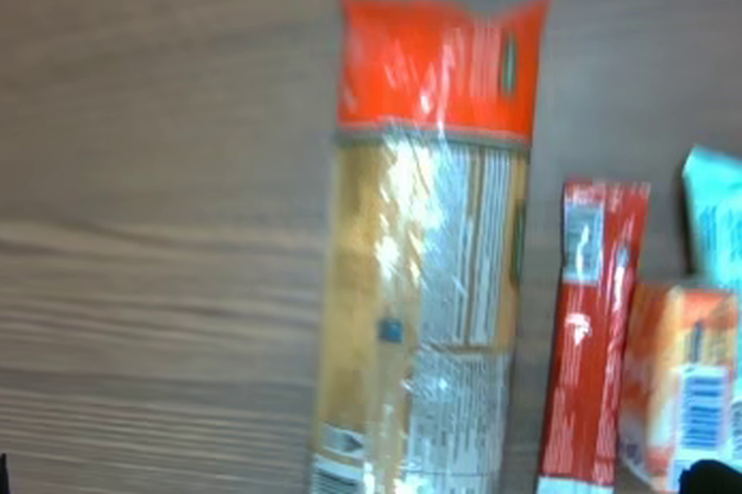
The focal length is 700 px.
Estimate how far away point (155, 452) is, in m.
0.325
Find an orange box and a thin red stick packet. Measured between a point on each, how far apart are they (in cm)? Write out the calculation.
Orange box: at (683, 317), depth ≈ 23.8 cm
Thin red stick packet: at (601, 206), depth ≈ 28.6 cm
Offset across the image ≈ 4.2 cm
Depth offset = 28.6 − 23.8 = 4.8 cm
Distance = √(offset across the image² + depth offset²) = √(4.2² + 4.8²) = 6.4 cm
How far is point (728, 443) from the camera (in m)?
0.238
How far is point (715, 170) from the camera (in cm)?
26.8
